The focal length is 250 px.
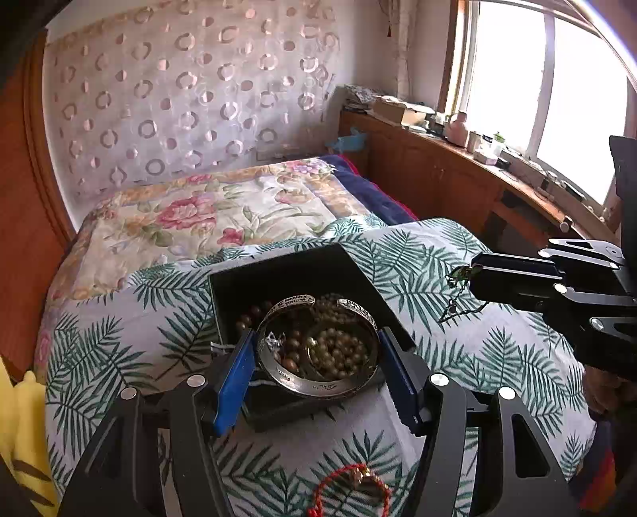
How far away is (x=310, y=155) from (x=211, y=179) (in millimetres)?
1134

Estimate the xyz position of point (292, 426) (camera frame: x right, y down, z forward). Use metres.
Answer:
(-0.020, 0.122, 0.163)

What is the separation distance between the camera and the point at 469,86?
118.6 centimetres

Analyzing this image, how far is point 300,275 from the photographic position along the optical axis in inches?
9.09

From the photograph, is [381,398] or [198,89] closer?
[381,398]

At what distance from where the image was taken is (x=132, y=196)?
0.913 m

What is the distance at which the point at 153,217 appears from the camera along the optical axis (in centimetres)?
83.4

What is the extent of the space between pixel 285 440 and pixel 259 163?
205.6cm

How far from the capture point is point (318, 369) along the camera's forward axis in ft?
0.596

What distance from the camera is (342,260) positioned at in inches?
9.10

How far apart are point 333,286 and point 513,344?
0.240 m

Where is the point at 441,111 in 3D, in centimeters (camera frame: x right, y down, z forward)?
(93.1, -120.6, 139.2)

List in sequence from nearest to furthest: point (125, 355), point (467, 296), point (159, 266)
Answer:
1. point (125, 355)
2. point (467, 296)
3. point (159, 266)

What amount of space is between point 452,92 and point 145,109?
225.2 centimetres

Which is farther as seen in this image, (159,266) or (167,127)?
(167,127)

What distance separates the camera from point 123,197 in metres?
0.887

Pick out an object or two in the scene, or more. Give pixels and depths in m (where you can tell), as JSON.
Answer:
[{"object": "cluttered wooden sill", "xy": [458, 159], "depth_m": 1.092}, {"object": "red cord bracelet", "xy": [350, 488]}, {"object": "silver cuff bangle", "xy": [315, 387]}, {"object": "floral quilt", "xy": [222, 214], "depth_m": 0.865}, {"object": "bed", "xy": [497, 357], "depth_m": 0.210}, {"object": "black open box", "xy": [286, 274], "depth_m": 0.224}]

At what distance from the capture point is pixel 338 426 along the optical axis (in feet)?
0.546
